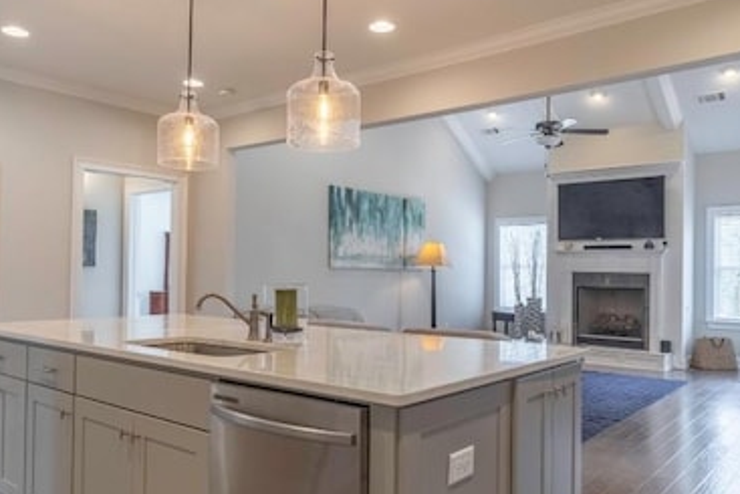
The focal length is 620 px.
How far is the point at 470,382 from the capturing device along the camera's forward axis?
178 cm

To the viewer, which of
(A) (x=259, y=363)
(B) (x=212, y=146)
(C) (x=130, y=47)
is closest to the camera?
(A) (x=259, y=363)

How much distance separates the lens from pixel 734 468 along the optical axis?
153 inches

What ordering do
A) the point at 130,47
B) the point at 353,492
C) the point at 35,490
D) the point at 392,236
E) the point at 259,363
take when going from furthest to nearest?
the point at 392,236 > the point at 130,47 > the point at 35,490 > the point at 259,363 > the point at 353,492

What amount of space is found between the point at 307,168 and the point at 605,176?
3.95m

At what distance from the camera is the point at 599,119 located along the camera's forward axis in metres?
8.14

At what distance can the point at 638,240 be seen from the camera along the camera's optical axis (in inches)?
311

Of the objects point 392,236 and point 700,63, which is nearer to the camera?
point 700,63

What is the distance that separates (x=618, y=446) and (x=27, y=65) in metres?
5.20

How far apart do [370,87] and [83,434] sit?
131 inches

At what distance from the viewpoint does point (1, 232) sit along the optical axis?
4.80m

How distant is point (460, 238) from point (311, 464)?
840cm

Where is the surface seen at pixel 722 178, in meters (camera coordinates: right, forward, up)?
(4.66, 8.27, 0.89)

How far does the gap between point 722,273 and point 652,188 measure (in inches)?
64.5

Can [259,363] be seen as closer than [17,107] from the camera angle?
Yes

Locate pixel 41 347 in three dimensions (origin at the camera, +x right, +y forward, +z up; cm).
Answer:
(-145, 273, -45)

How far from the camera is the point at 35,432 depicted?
2.73 meters

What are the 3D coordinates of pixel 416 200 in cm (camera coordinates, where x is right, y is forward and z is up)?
(66, 887, 65)

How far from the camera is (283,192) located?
6.97 metres

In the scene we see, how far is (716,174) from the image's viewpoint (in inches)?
328

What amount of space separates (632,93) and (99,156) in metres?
5.98

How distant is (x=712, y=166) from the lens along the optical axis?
329 inches

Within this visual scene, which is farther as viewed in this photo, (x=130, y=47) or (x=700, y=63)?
(x=130, y=47)
